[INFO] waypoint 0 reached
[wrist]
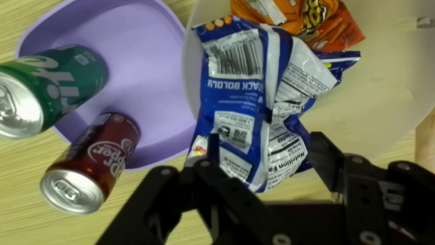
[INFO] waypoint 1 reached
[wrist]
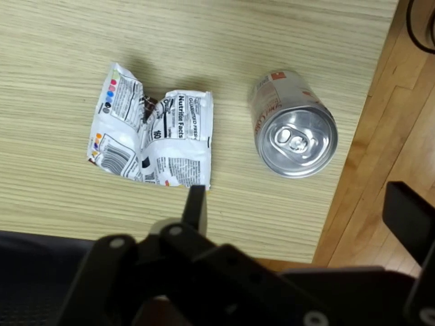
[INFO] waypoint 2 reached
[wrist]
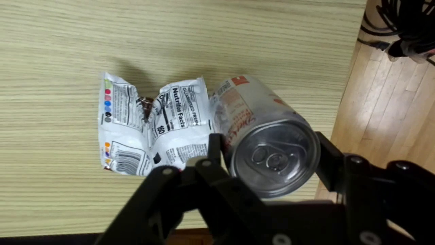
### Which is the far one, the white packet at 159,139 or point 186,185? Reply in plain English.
Ranking the white packet at 159,139 and point 186,185 by depth, the farther comes out as the white packet at 159,139.

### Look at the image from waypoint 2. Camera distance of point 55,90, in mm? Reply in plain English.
The estimated depth of point 55,90 from the camera is 241 mm.

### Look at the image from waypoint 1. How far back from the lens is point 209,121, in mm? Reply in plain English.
Along the camera's viewing axis, point 209,121 is 291 mm out.

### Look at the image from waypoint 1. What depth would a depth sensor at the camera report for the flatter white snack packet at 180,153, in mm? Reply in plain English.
The range from the camera to the flatter white snack packet at 180,153 is 319 mm.

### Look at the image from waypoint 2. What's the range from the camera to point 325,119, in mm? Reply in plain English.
Point 325,119 appears at a camera distance of 291 mm.

